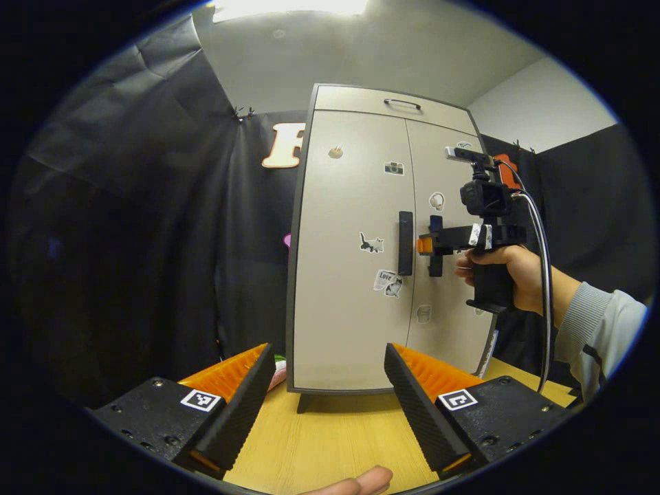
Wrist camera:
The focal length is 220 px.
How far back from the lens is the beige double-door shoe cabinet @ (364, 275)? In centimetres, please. 43.1
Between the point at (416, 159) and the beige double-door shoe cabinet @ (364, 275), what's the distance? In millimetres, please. 331
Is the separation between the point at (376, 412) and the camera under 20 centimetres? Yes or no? no
